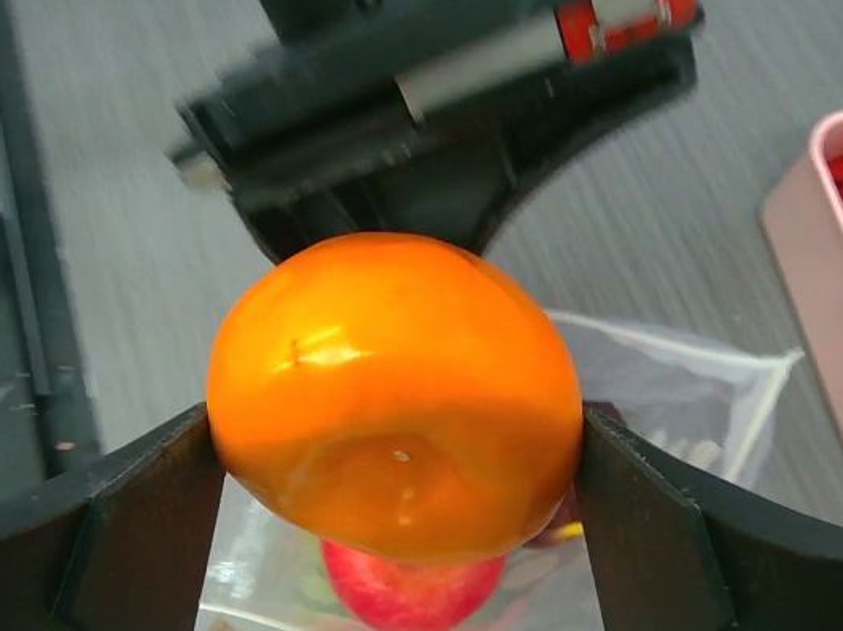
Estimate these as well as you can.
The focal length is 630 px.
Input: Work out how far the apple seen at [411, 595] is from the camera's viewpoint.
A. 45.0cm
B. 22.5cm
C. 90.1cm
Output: B. 22.5cm
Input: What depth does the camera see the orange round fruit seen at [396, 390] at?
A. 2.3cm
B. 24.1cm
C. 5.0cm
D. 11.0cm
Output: D. 11.0cm
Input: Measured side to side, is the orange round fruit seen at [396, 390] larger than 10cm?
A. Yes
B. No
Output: B. No
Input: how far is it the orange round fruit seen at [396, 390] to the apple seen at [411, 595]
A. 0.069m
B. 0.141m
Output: B. 0.141m
